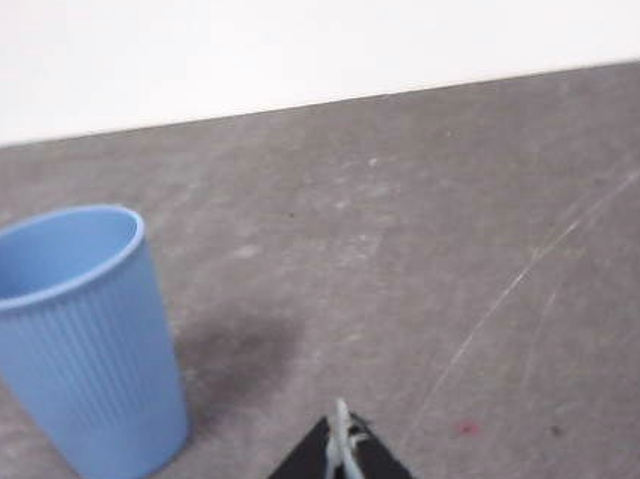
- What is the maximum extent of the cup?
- It's about 5 inches long.
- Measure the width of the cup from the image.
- I'd estimate 3 inches.
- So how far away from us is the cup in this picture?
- It's about 10 inches away.
